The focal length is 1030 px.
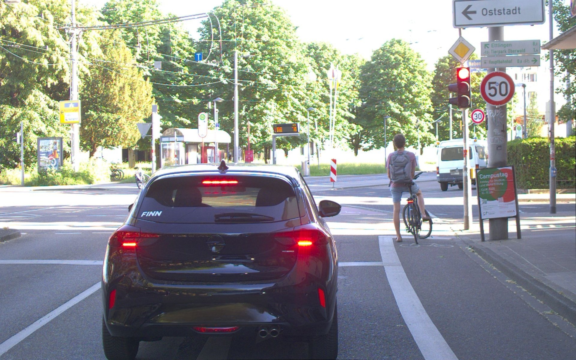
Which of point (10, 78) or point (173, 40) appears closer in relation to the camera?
point (10, 78)

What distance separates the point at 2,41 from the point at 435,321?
172 feet

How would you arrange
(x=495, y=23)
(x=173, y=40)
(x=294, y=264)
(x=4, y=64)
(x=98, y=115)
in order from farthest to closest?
(x=173, y=40) → (x=98, y=115) → (x=4, y=64) → (x=495, y=23) → (x=294, y=264)

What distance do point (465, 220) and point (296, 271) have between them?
17.7 m

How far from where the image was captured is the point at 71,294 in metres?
11.2

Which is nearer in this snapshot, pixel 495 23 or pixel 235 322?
pixel 235 322

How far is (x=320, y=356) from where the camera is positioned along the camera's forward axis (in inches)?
287

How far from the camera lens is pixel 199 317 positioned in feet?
22.7

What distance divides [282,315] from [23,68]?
2153 inches

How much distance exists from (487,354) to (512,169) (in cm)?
3110

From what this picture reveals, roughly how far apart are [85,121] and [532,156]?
89.1 ft

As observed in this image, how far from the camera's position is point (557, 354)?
8.01 m

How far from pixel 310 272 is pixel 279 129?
2746 inches

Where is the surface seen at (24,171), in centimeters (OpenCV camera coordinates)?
(-1502, -26, 5902)

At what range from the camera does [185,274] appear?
22.9 feet

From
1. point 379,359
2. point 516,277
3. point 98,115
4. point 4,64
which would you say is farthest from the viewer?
point 98,115

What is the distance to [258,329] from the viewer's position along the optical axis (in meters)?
6.88

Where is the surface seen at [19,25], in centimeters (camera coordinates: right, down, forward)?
(-1529, -862, 5888)

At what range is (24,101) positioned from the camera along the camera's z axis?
2426 inches

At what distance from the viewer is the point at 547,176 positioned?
3666cm

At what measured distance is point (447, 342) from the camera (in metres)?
8.43

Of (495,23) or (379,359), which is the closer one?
(379,359)

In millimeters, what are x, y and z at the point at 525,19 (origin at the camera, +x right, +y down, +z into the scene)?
(4023, -2615, 17304)
